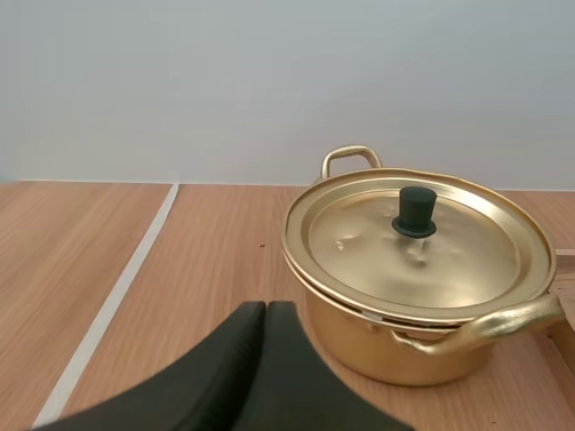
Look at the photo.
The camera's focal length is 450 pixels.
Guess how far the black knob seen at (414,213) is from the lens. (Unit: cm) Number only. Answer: 26.5
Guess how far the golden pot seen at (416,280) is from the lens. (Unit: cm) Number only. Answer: 24.1
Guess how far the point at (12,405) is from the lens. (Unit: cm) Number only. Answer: 26.5
